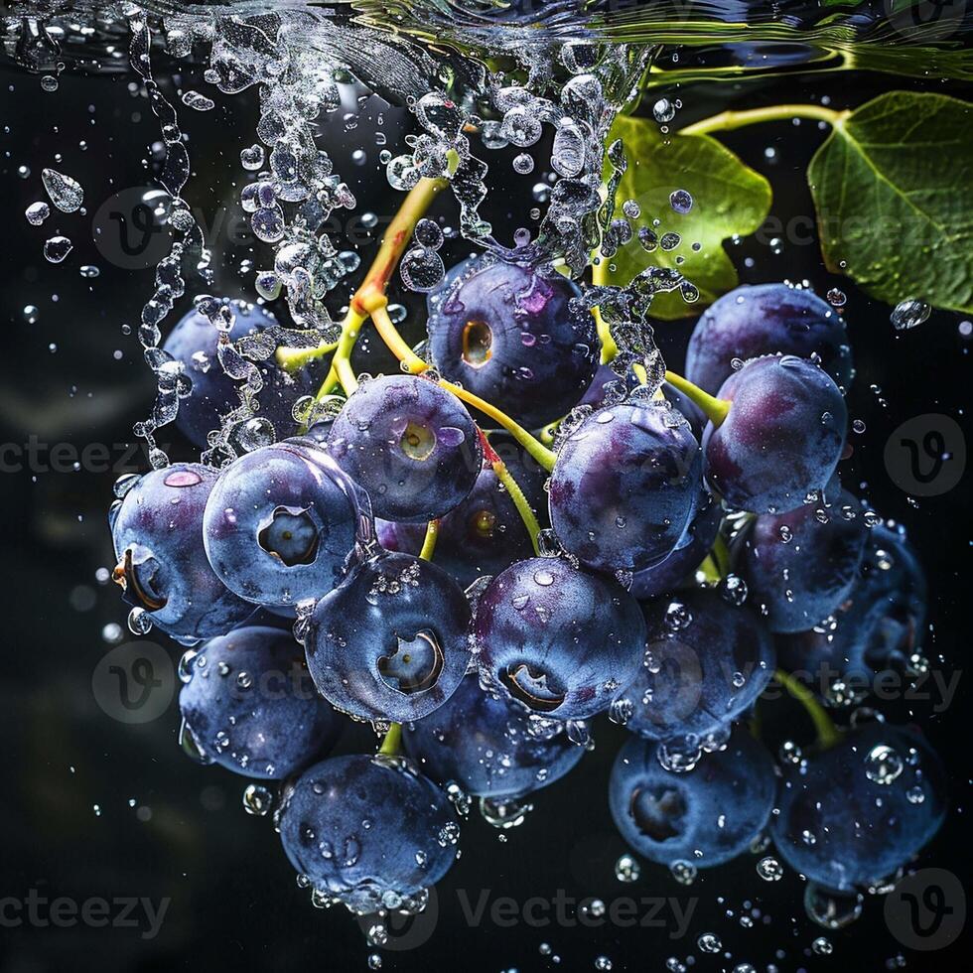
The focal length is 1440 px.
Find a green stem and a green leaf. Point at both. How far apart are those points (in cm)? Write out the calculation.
Green stem: at (459, 391), depth ≈ 12.3 cm
Green leaf: at (708, 213), depth ≈ 14.8 cm
Gap across the image ≈ 3.2 cm
Depth gap = 14.8 − 12.3 = 2.5 cm
Distance = √(gap across the image² + depth gap²) = √(3.2² + 2.5²) = 4.1 cm
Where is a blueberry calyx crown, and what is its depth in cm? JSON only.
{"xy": [134, 585], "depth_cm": 12.3}
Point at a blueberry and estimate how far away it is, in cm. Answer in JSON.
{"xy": [172, 554], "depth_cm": 12.2}
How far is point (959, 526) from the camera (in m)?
0.151
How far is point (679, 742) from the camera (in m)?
0.133
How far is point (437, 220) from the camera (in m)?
0.140
